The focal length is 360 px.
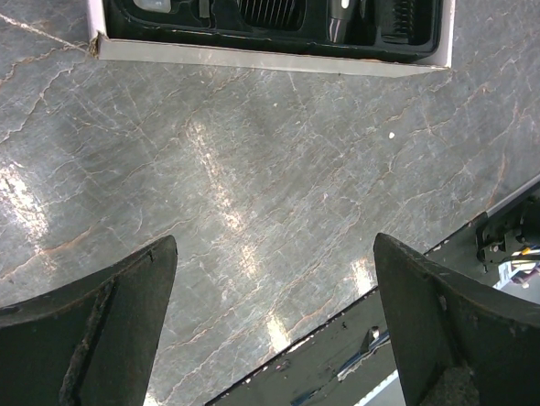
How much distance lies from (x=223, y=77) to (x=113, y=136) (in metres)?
0.092

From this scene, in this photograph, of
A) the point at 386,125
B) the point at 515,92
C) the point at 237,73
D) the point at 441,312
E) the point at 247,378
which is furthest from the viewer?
the point at 515,92

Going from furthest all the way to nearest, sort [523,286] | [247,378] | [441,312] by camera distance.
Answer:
[523,286]
[247,378]
[441,312]

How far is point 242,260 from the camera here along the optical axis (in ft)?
1.008

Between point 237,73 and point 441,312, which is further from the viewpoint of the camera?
point 237,73

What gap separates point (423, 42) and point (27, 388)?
32.7cm

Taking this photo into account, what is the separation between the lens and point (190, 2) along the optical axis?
0.204 m

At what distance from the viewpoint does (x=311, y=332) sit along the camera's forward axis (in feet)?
1.177

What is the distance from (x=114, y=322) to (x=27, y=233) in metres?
0.182

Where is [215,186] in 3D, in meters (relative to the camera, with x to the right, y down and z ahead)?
(-0.043, -0.013, 0.285)

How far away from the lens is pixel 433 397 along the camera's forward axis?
9.2 cm

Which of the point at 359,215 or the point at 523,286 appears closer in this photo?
the point at 359,215

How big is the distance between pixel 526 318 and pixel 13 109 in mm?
266

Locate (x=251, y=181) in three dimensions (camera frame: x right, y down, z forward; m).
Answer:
(-0.015, -0.018, 0.298)

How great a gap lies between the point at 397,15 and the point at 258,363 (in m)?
0.325

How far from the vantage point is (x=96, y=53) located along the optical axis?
0.728 ft

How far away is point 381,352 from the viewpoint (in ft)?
1.325

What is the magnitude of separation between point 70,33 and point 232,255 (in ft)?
0.635

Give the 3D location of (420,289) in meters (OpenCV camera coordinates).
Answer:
(0.042, 0.024, 0.099)

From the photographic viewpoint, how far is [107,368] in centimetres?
9.0

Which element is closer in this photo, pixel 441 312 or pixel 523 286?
pixel 441 312

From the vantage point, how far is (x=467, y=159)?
42.4 centimetres

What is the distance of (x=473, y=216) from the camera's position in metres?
0.450
